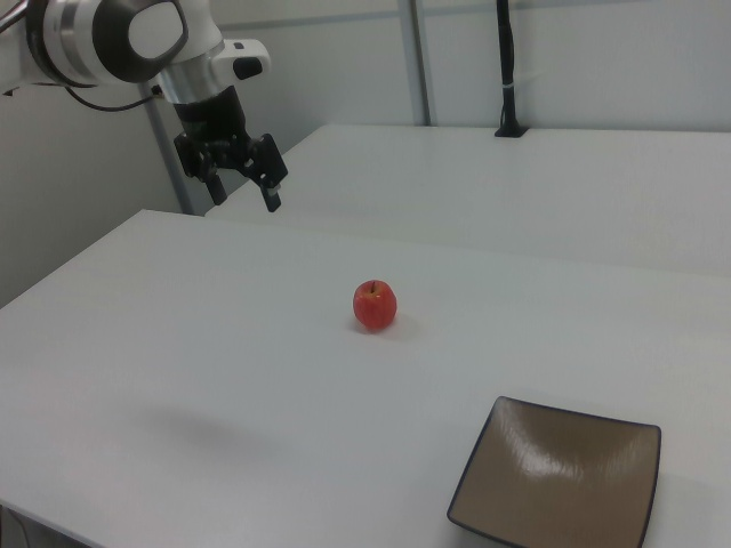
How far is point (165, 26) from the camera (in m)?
0.694
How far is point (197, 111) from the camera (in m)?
0.803
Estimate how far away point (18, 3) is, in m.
0.717
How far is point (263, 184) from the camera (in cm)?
86.6
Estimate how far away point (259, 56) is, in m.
0.793
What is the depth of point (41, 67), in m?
0.715
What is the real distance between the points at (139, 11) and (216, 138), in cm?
18.8
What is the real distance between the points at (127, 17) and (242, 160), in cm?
23.7
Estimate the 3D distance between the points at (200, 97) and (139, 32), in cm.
12.4
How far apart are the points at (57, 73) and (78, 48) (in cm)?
6.0
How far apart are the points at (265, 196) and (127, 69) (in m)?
0.251
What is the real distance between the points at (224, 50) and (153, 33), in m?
0.115
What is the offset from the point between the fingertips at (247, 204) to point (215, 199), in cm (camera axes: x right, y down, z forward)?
-4.4, -0.8, 0.7
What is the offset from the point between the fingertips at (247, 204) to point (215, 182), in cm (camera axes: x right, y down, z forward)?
-4.3, -3.1, 0.3
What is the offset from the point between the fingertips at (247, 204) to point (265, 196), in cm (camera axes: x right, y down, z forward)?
3.1, -0.6, -4.4
